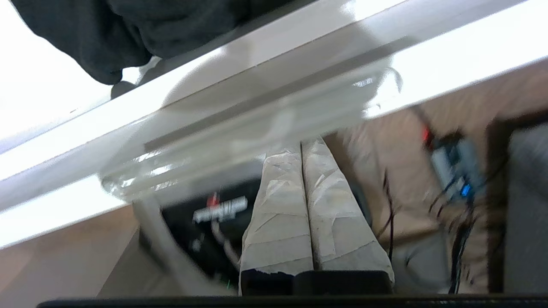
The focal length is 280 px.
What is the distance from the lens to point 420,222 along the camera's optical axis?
91.3 cm

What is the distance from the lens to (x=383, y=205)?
911 millimetres

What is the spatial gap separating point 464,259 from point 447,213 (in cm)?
17.9

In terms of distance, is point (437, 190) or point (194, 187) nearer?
point (194, 187)

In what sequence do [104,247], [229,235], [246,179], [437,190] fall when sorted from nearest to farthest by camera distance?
[246,179], [229,235], [437,190], [104,247]

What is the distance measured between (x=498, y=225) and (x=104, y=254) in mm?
1369

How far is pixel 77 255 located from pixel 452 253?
1392 millimetres

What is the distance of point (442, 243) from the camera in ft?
3.002

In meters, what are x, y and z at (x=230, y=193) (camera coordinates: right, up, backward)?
(-0.097, -0.077, -0.585)

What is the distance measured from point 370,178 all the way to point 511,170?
0.359 meters

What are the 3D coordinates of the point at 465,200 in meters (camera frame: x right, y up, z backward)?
(0.588, -0.135, -0.855)

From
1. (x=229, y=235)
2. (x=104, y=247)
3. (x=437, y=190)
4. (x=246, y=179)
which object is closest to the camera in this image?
(x=246, y=179)

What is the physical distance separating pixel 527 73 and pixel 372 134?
380 mm

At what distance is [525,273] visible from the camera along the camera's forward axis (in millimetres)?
812

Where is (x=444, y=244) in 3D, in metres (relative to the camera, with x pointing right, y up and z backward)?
(0.557, -0.292, -0.914)

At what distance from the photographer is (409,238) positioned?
94.1 centimetres

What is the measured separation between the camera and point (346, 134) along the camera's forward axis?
787 millimetres

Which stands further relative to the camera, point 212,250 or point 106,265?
point 106,265

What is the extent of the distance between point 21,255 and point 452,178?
1.726 metres

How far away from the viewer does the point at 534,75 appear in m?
0.657

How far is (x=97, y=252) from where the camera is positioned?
41.53 inches

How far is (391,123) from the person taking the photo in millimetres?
751

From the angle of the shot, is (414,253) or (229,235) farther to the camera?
(414,253)
